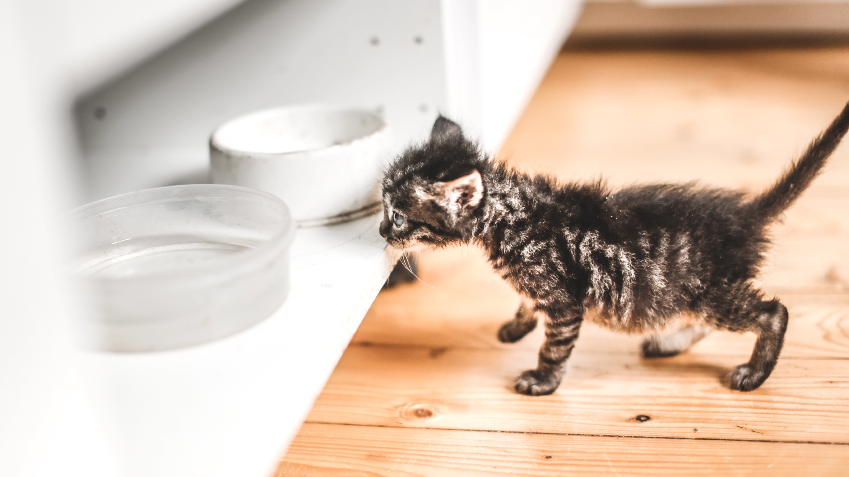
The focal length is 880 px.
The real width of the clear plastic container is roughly 4.7 inches.
